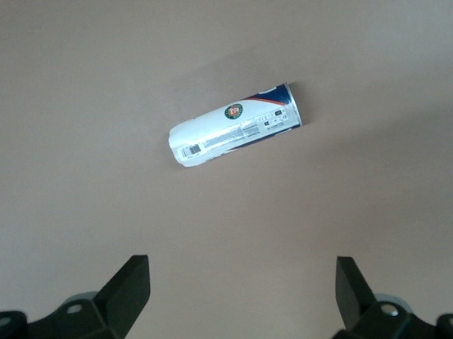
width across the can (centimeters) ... 7.0
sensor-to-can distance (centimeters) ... 48.1
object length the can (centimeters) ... 20.7
